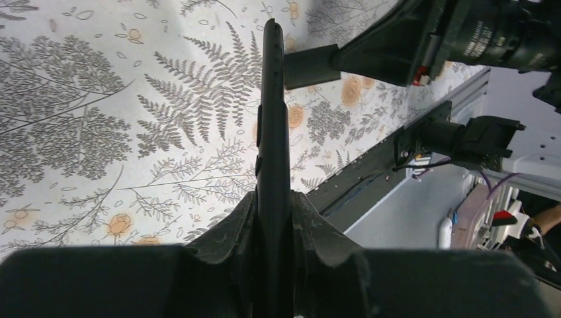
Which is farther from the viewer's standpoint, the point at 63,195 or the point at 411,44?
the point at 411,44

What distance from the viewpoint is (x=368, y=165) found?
479 millimetres

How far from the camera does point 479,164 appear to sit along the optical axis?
0.458 m

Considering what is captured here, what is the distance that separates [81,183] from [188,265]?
0.240 metres

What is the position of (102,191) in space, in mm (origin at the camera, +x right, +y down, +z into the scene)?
(-151, 24, 236)

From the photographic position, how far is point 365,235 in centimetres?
54.3

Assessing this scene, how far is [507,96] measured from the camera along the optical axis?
0.699 meters

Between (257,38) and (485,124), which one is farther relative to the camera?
(485,124)

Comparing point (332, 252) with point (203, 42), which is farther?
point (203, 42)

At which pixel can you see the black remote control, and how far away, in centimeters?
(272, 112), 12.6 centimeters

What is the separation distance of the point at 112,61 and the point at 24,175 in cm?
10.3

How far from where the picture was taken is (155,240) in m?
0.279

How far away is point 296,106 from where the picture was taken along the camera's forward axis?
34.2 centimetres

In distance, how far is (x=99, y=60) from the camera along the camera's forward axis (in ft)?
0.686

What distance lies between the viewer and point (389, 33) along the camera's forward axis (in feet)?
0.883

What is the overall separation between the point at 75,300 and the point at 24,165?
23.5 centimetres

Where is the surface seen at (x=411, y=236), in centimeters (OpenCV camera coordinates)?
(31.9, 18.3, 69.5)

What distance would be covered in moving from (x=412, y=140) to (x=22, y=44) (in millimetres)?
539
